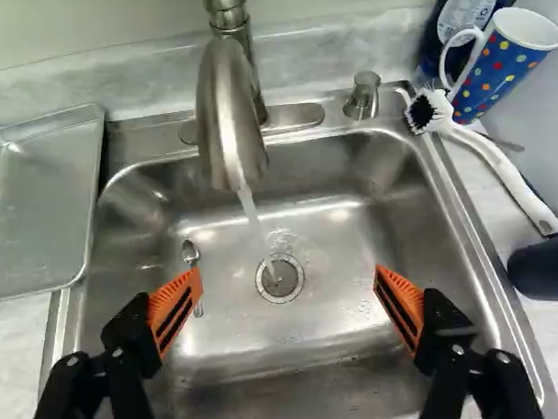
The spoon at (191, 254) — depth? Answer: Approximately 50.5 cm.
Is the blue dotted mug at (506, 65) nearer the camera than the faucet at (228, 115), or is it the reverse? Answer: The faucet.
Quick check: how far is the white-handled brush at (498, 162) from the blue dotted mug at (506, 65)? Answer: Approximately 13.2 cm.
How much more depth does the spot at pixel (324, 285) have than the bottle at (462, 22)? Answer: Approximately 17.0 cm.
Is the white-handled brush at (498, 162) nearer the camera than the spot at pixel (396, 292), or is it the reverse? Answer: The spot at pixel (396, 292).
